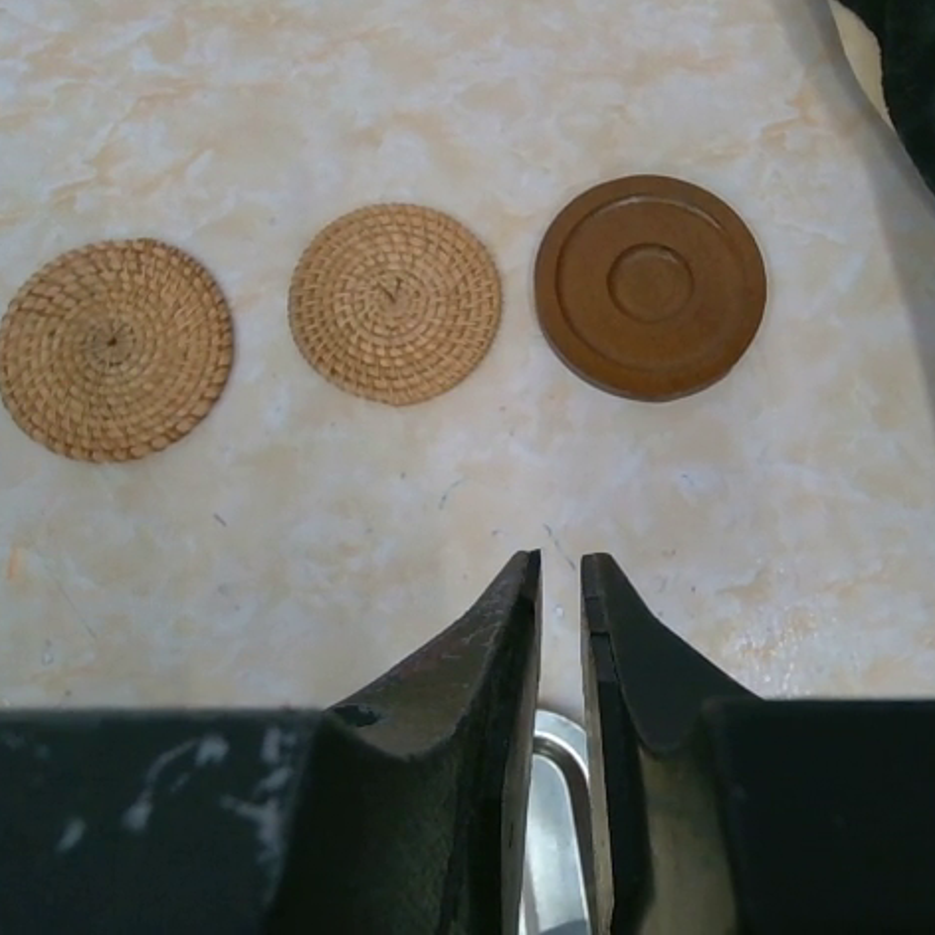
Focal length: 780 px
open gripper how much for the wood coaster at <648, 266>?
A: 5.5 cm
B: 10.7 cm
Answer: B
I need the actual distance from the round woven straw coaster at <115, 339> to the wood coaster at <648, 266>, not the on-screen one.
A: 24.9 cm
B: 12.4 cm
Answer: A
